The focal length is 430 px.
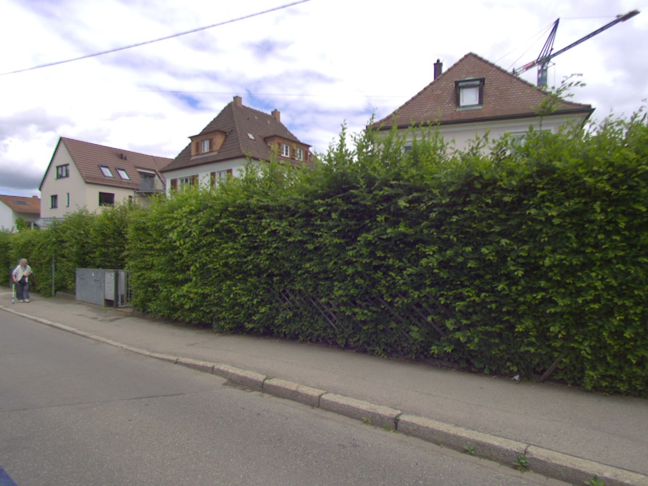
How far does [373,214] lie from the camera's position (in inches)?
248

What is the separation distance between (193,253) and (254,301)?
7.20 feet

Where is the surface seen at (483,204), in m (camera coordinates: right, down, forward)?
(1.93, -0.44, 5.22)

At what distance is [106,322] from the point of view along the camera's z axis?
10881mm

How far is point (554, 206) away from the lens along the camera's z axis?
15.5 feet

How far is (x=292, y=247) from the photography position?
7.24m

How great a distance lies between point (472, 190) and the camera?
210 inches

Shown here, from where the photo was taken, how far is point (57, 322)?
11.0 m

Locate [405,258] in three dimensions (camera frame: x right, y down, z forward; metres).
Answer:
(1.12, 0.21, 5.91)

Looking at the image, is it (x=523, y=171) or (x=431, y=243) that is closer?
(x=523, y=171)

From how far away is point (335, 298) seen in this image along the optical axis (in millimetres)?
6359

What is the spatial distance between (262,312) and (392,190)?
313cm

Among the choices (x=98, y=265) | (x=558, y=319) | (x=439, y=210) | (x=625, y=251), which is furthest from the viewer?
(x=98, y=265)

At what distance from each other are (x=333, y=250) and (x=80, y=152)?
45.6m

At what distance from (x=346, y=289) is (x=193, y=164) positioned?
91.7 ft

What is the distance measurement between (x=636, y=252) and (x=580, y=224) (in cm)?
57

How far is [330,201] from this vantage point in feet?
21.7

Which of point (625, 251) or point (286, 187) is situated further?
point (286, 187)

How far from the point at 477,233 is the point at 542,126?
4.52 feet

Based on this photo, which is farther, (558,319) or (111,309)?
(111,309)

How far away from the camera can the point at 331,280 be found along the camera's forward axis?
6.84 meters

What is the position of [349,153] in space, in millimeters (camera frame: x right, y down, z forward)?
(385, -1311, 6533)

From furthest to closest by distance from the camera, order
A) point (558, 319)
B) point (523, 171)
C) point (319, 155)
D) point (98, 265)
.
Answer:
point (98, 265)
point (319, 155)
point (523, 171)
point (558, 319)
